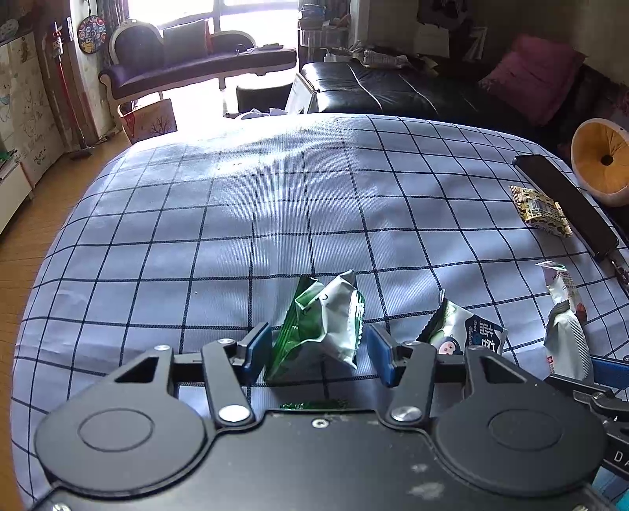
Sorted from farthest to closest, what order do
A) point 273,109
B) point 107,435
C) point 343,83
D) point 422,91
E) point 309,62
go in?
1. point 309,62
2. point 343,83
3. point 422,91
4. point 273,109
5. point 107,435

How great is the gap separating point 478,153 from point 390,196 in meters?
0.157

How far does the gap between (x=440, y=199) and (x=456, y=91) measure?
1431mm

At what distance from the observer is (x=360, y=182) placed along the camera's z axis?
246 mm

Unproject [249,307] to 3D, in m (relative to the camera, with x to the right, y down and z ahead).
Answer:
(-0.044, 0.030, 0.170)

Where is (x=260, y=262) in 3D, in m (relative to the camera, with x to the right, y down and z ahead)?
(-0.041, 0.003, 0.191)

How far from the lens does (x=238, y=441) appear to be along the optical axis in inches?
1.98

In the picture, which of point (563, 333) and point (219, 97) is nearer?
point (563, 333)

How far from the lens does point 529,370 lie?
14.4cm

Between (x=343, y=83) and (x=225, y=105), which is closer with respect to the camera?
(x=343, y=83)

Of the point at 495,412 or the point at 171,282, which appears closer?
the point at 495,412

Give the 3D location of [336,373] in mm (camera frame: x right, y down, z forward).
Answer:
(7, 61, 147)

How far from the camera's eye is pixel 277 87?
1416mm

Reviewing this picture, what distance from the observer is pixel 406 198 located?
236 mm

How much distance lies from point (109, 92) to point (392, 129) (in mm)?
2470

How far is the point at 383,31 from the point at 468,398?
7.107ft

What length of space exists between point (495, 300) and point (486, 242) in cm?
5.6

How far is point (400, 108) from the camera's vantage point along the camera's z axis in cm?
102.8

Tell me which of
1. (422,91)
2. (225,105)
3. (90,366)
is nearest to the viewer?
(90,366)

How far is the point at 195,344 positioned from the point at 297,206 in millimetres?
127

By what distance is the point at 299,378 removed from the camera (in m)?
0.145

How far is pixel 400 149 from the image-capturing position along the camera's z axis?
28.3 cm

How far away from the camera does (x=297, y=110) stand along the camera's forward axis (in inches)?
30.30
